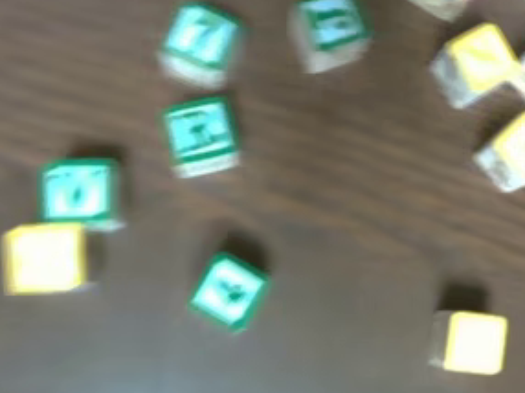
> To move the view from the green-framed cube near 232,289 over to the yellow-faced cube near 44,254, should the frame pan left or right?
Left.
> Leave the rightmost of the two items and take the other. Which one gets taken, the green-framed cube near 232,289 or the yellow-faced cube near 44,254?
The yellow-faced cube.
